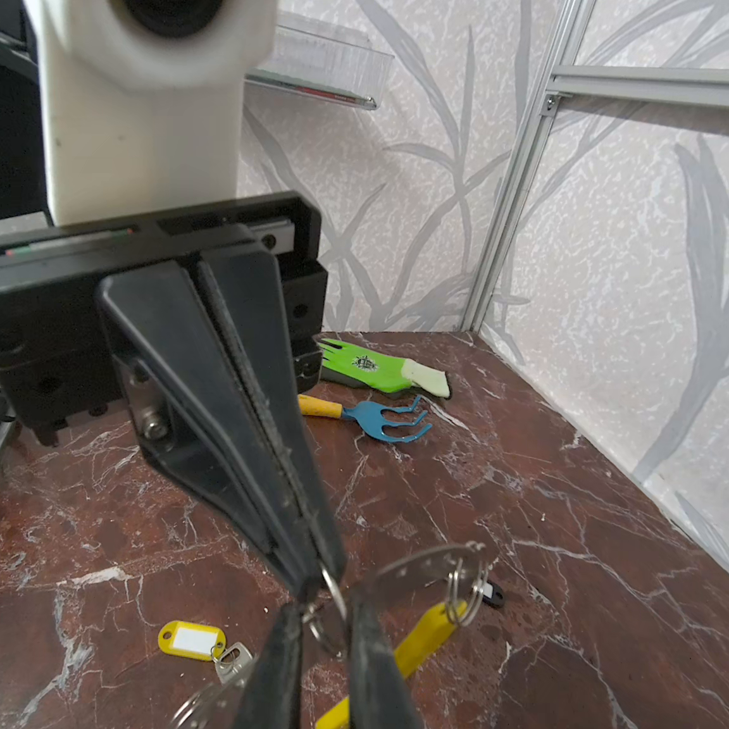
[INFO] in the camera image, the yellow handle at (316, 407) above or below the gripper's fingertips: above
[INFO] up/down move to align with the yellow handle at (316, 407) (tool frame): 185 mm down
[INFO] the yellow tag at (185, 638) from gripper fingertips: 272 mm
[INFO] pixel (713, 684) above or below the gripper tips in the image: below
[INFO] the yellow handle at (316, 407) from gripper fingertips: 442 mm
